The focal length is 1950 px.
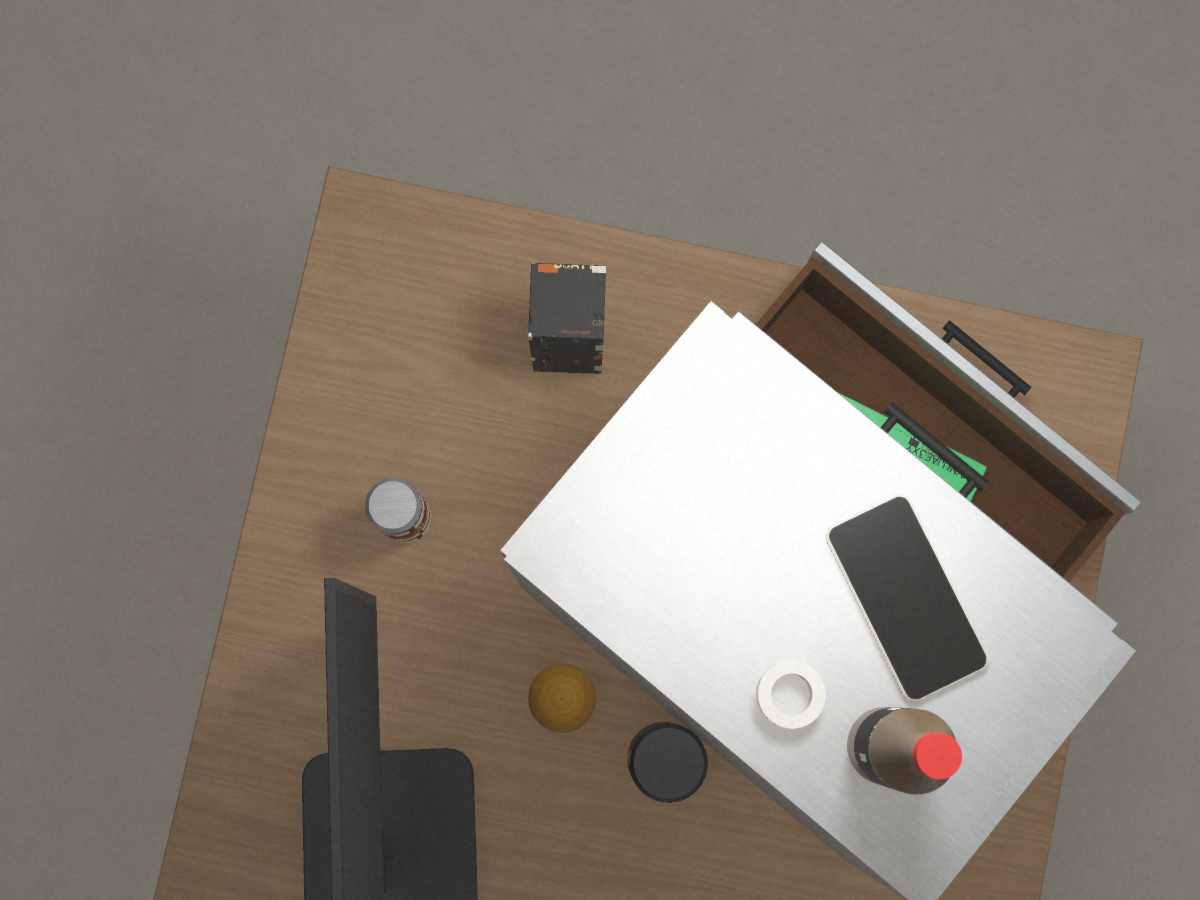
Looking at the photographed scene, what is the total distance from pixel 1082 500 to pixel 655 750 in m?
0.483

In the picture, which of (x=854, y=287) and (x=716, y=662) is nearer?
(x=716, y=662)

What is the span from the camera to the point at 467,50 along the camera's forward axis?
299.4 centimetres

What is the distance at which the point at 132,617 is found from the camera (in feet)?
9.466

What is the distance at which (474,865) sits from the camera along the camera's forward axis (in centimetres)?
192.4

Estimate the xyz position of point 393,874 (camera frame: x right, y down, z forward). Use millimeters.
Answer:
(-203, 418, 1923)

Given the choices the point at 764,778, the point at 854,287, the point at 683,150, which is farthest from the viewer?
the point at 683,150

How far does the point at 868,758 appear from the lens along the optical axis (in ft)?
4.608

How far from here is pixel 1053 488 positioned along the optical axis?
76.59 inches

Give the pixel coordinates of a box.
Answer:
[567, 317]

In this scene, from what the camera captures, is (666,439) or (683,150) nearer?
(666,439)

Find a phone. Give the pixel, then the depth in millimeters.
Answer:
(907, 598), 1521 millimeters

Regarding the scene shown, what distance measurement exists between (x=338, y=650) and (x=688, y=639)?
27.7 cm

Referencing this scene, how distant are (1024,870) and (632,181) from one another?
1.374m

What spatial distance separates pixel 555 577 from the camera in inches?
60.19

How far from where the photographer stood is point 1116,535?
2.913 metres

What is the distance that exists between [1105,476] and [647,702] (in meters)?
0.498

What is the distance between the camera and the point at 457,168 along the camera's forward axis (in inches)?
116.99

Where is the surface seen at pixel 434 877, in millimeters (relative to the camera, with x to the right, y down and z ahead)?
(-163, 421, 1923)
